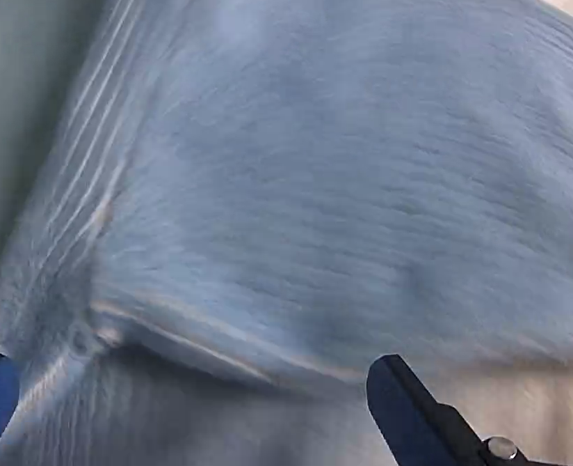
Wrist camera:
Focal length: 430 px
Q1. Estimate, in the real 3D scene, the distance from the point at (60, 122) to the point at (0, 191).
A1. 2.6 centimeters

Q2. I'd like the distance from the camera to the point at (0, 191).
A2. 9.8 centimeters

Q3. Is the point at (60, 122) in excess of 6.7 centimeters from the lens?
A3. Yes

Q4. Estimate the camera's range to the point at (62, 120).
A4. 10.6 centimeters

